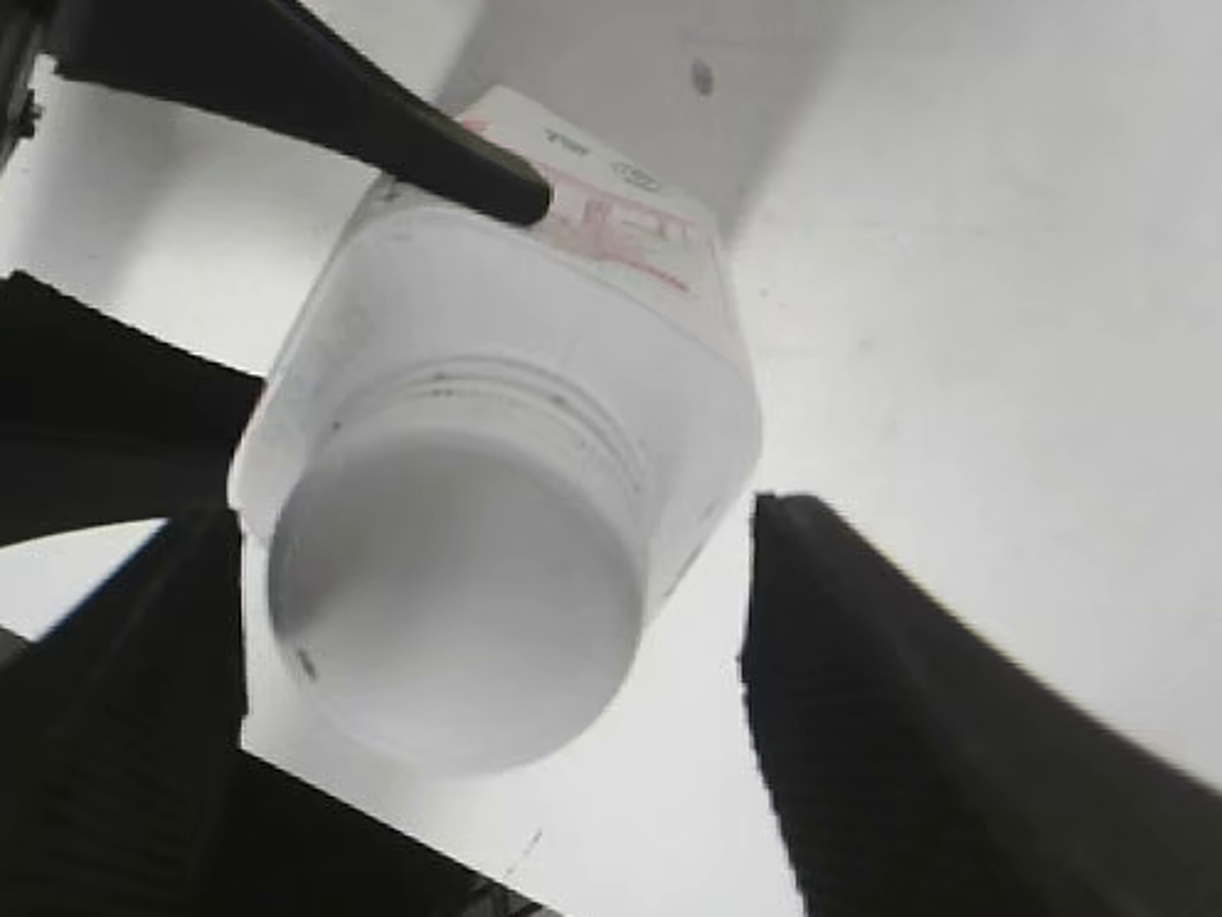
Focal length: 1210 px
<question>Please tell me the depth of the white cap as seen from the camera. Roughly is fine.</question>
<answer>approximately 12 cm</answer>
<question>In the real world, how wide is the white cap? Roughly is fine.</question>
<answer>approximately 4 cm</answer>
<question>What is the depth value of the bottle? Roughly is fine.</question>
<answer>approximately 12 cm</answer>
